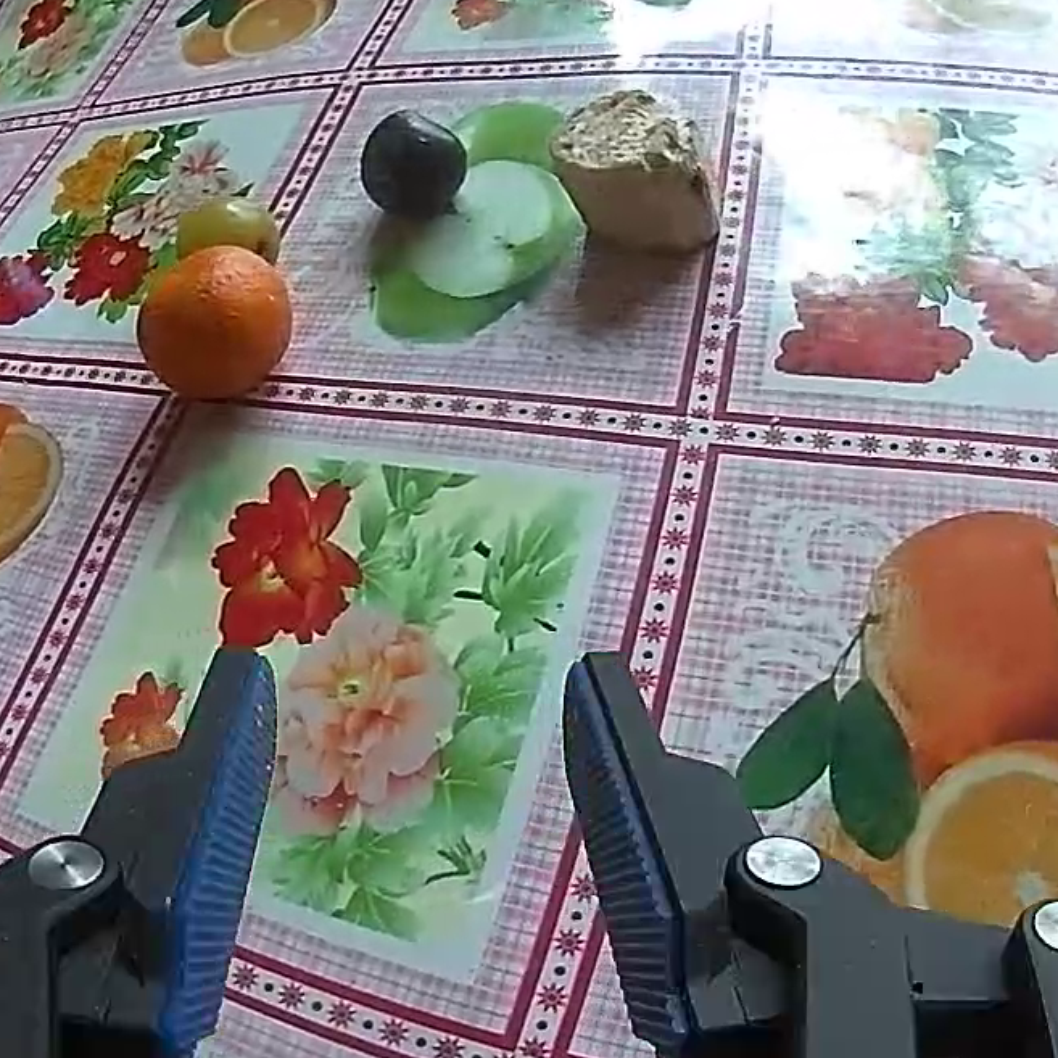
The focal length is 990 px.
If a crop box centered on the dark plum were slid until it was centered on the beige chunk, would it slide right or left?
Right.
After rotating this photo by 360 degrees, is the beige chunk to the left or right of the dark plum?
Right.
